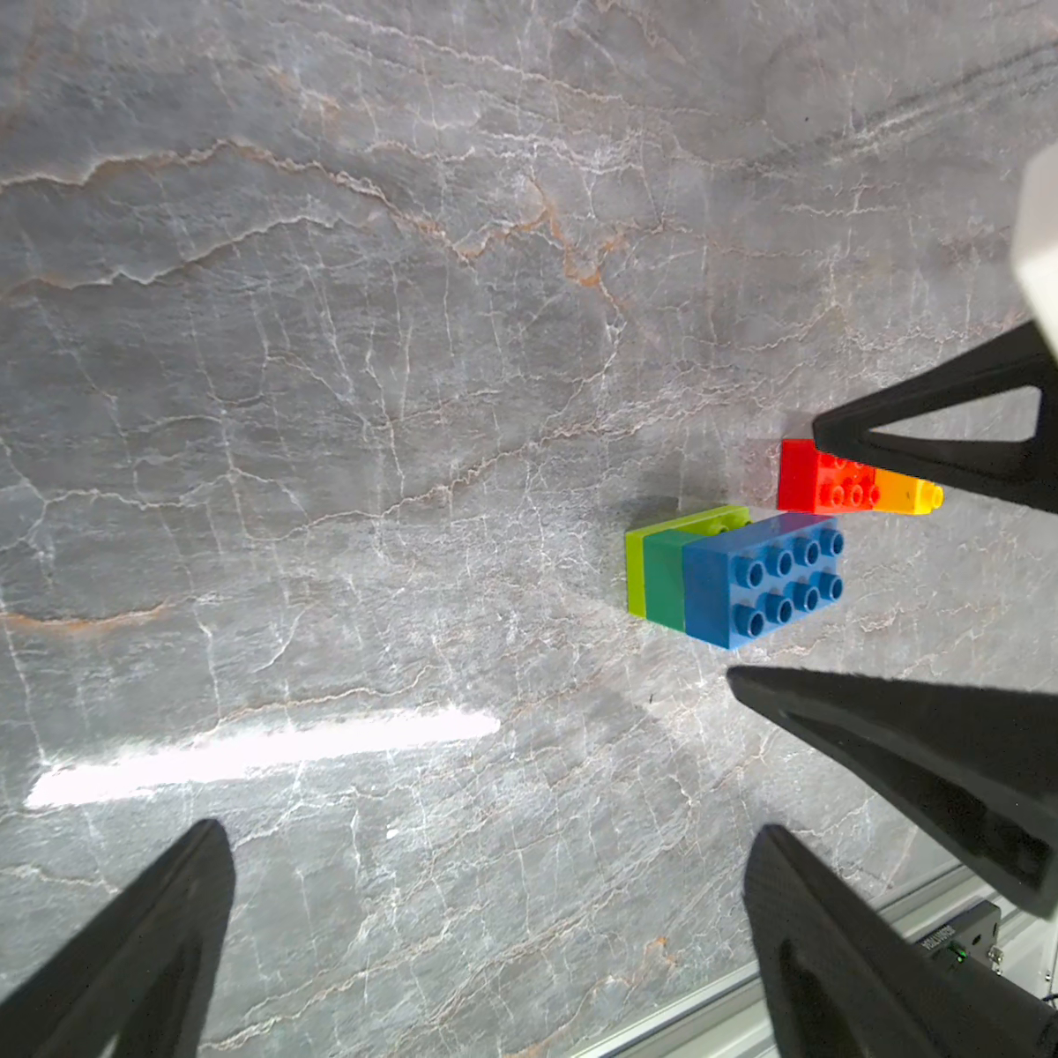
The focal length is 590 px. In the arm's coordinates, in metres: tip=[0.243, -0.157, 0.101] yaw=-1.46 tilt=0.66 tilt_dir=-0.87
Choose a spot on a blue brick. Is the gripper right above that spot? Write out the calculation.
Blue brick: at (758, 570)
Where the gripper would land: (309, 677)
Gap right in the picture ≈ 0.135 m
Gap up in the picture ≈ 0.022 m
Picture right, in the arm's axes = (cos(yaw), sin(yaw)) = (cos(-1.46), sin(-1.46)) = (0.111, -0.994)
Picture up, in the arm's axes = (-sin(yaw), cos(yaw)) = (0.994, 0.111)
Move = gap right × picture right + gap up × picture up = 0.135 × (0.111, -0.994) + 0.022 × (0.994, 0.111) = (0.037, -0.132) m
Goal = tip + move = (0.243, -0.157) + (0.037, -0.132) = (0.280, -0.289) m
Length of the move = √(0.037² + (-0.132)²) = 0.137 m
Lined up (within 0.02 m)? 0.137 ≥ 0.02, so no
